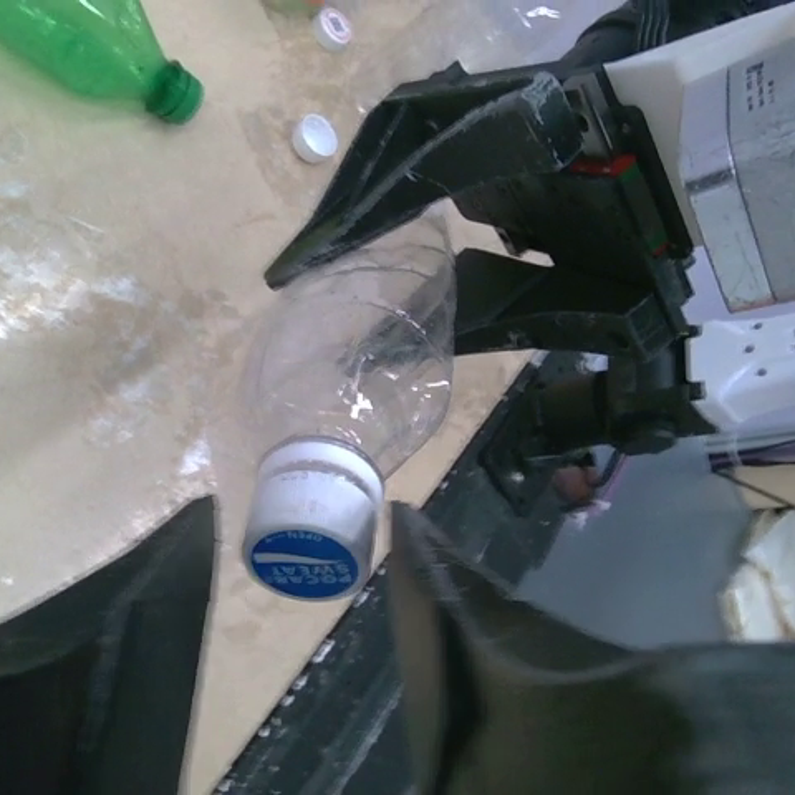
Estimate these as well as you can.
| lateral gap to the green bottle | 112 mm to the left |
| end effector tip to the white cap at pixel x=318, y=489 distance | 7 mm |
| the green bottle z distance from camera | 330 mm |
